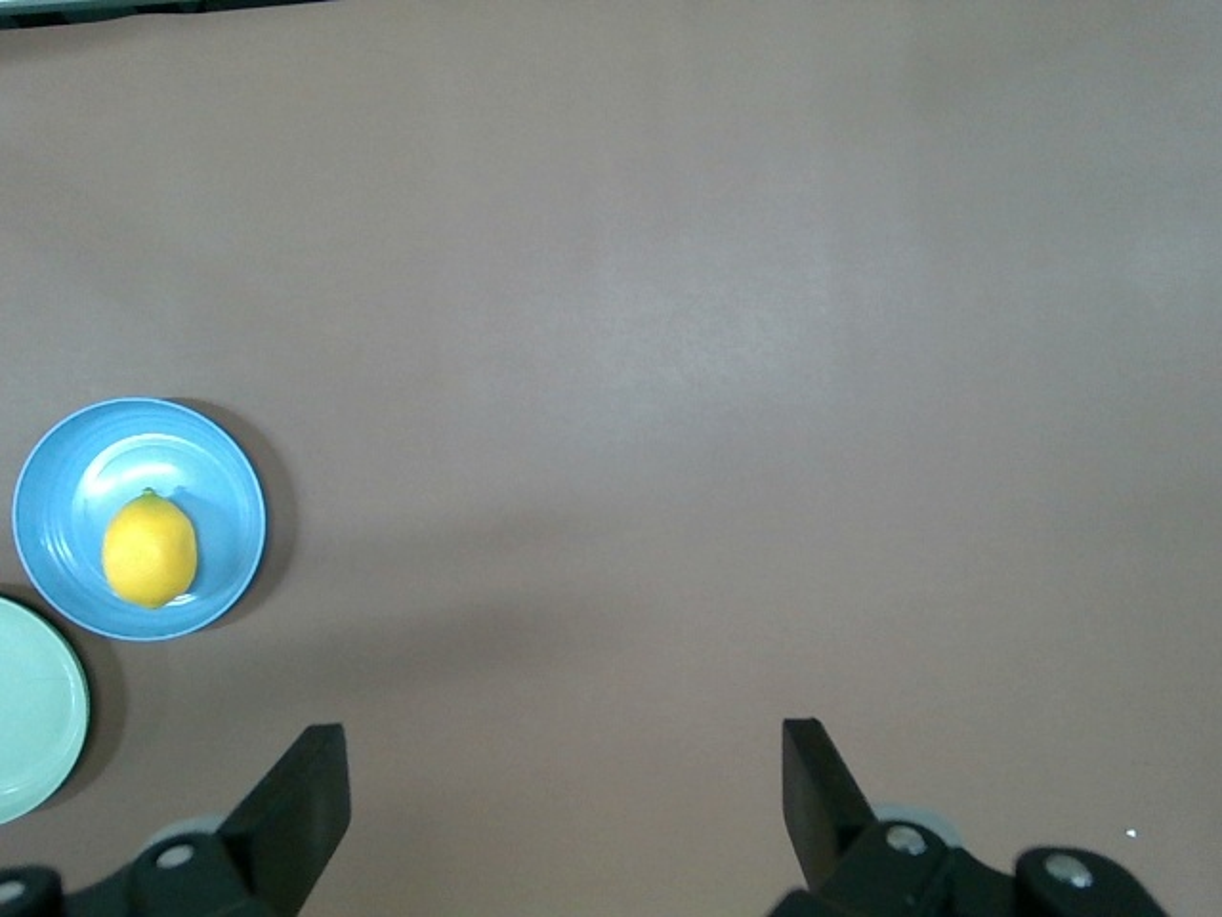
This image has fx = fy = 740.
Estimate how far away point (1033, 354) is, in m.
0.638
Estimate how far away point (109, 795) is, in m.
0.626
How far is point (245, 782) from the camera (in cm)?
63.0
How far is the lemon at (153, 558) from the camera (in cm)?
55.9
